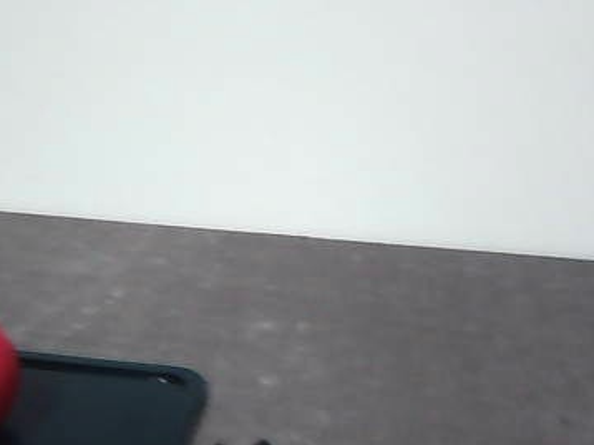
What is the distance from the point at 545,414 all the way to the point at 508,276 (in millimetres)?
225

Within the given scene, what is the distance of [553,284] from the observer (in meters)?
0.675

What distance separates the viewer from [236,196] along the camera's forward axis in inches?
29.44

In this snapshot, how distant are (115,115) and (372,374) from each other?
380 millimetres

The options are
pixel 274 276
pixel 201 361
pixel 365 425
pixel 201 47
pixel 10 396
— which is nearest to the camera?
pixel 10 396

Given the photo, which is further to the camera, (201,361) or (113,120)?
(113,120)

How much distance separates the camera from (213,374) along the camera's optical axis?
496 millimetres

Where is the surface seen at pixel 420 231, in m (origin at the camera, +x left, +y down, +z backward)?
(-0.120, 0.010, -0.745)

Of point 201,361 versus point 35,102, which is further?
point 35,102

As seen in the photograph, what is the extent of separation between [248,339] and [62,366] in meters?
0.136

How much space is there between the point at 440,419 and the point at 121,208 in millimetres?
422

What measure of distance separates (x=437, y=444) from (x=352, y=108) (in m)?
0.362

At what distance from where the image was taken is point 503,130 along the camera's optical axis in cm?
71.0

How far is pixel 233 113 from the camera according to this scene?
722 mm

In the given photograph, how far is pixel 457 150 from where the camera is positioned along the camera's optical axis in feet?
2.356

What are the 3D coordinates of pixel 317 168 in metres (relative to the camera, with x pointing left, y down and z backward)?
(-0.020, -0.052, -0.733)

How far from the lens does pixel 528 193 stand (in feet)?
2.384

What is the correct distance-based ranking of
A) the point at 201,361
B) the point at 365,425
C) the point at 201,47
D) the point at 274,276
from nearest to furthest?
the point at 365,425 < the point at 201,361 < the point at 274,276 < the point at 201,47

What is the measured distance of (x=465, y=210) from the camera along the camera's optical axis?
0.736 metres

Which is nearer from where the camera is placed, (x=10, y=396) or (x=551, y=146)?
(x=10, y=396)

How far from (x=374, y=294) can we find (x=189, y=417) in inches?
9.45

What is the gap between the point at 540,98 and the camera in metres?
0.699

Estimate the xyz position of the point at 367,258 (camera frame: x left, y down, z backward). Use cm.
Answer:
(-6.6, 3.4, -71.0)
